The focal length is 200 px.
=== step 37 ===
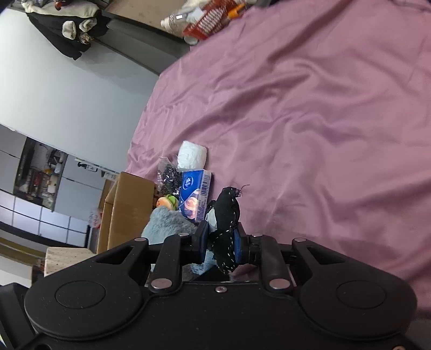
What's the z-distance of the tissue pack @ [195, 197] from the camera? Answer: ~26.1 centimeters
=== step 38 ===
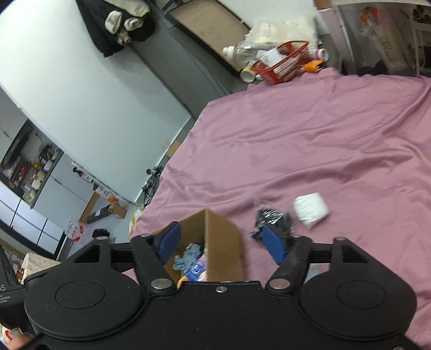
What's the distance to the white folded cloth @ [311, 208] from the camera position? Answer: ~25.7 centimeters
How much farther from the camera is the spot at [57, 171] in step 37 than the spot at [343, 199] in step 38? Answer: 168.6 centimeters
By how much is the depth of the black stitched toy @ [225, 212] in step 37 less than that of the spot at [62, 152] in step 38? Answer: 169.2 centimeters
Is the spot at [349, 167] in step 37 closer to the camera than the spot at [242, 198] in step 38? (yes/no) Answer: yes
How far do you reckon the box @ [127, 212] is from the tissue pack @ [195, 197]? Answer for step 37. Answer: ~14.1 centimeters
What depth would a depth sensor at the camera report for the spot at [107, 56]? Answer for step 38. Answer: ~103.7 centimeters
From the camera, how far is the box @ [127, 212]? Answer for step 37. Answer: ~31.2 centimeters
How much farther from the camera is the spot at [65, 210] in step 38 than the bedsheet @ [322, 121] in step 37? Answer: 170.1 centimeters
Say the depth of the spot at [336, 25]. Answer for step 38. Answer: ~34.1 centimeters
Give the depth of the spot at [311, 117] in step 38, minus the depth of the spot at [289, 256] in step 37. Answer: 30.9 centimeters
